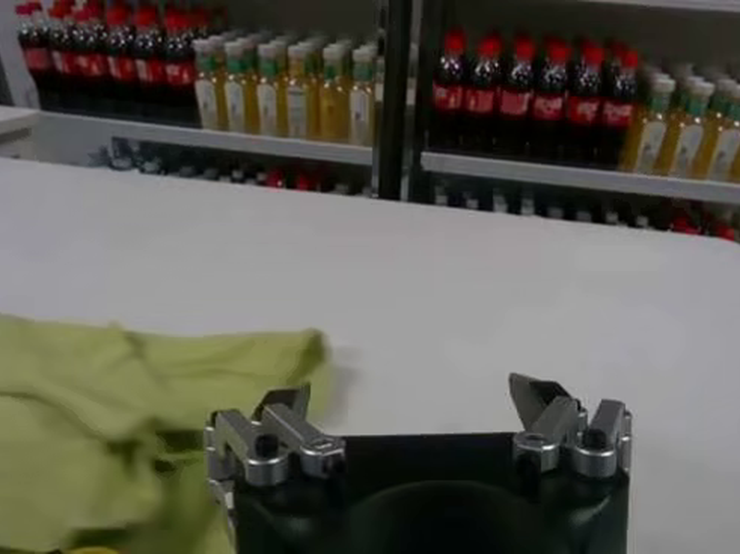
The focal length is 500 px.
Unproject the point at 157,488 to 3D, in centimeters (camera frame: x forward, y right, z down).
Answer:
(26.9, -11.2, 11.2)

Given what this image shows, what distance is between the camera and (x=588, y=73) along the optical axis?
98.9cm

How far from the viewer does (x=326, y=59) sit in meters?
1.096

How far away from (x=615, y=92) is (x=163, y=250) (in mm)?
922

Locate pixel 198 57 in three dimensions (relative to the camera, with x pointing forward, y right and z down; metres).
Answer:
(1.147, -0.383, -0.491)

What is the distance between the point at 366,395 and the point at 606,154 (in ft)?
3.103

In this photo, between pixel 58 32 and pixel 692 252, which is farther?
pixel 58 32

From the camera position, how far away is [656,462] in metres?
0.293

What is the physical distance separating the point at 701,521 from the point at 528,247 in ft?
1.093

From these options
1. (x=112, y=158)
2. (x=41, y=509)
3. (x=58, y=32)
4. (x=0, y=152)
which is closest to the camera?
(x=41, y=509)

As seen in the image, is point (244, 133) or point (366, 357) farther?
point (244, 133)

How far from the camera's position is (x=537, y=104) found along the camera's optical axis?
3.381 ft

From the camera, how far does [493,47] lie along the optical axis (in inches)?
40.34

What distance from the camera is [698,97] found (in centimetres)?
95.5

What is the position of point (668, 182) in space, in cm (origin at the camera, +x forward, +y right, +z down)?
(100.8, 62.7, -19.8)

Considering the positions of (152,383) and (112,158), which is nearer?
(152,383)

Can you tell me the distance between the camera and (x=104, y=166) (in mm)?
1437

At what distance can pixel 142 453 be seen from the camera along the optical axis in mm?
288

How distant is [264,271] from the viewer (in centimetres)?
48.1

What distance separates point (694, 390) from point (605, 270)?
0.595 ft

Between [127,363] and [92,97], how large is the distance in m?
1.134

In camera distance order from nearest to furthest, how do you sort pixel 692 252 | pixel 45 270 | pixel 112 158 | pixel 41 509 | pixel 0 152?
pixel 41 509, pixel 45 270, pixel 692 252, pixel 0 152, pixel 112 158

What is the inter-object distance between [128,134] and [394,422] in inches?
46.40
